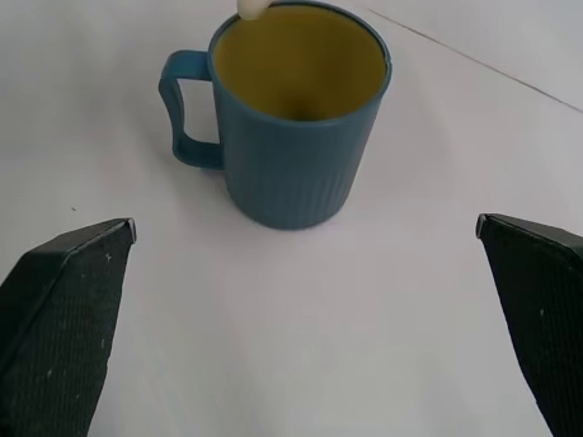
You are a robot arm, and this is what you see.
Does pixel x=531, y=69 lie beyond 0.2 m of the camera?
Yes.
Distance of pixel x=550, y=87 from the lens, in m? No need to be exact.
~0.34 m.
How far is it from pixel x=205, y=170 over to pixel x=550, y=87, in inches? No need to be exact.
~10 in.
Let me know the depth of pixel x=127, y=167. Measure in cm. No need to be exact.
~28 cm.
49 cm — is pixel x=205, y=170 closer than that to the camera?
Yes.
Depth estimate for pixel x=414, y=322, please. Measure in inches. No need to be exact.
~10 in.
